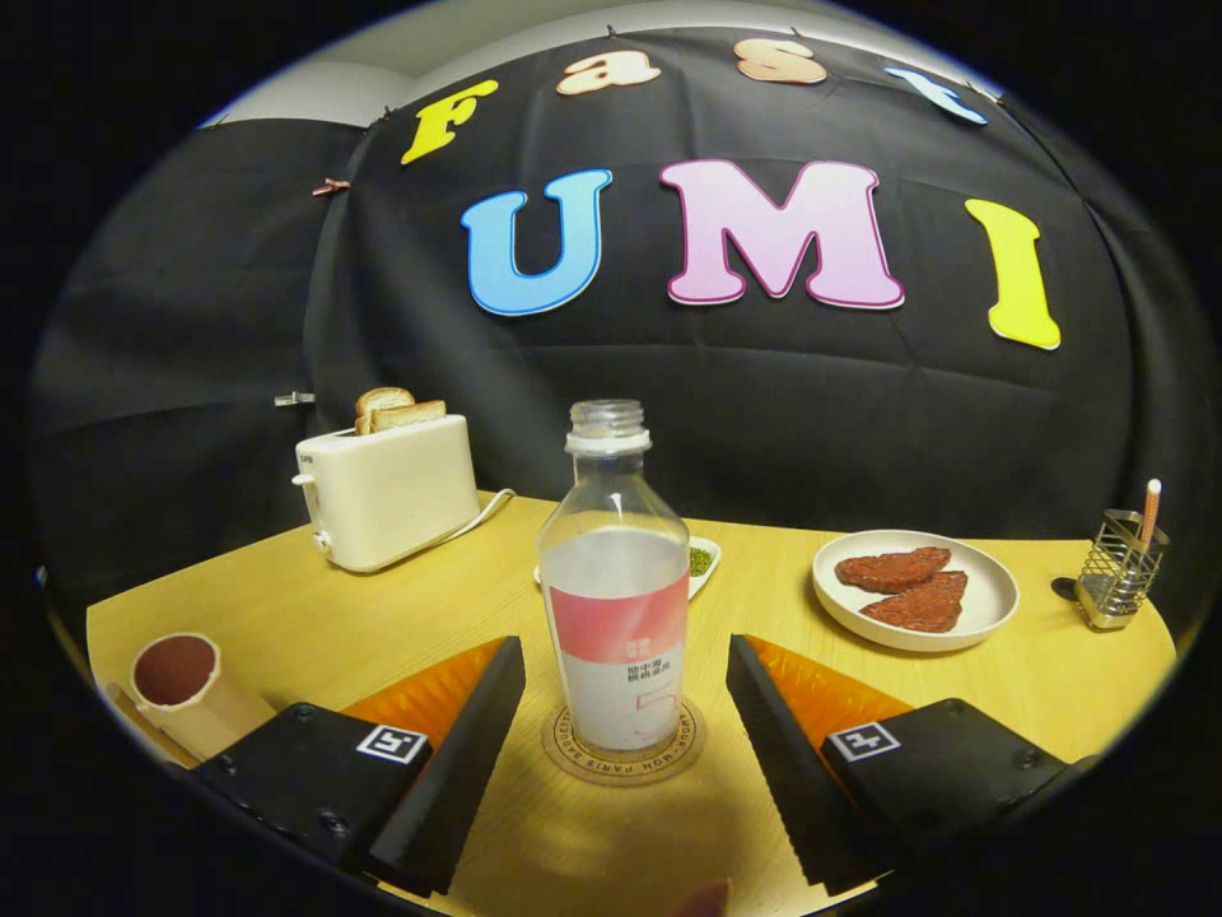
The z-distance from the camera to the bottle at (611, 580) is 12.3 cm.
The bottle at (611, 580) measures 5.1 cm across.
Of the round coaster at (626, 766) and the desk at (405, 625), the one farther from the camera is the desk.
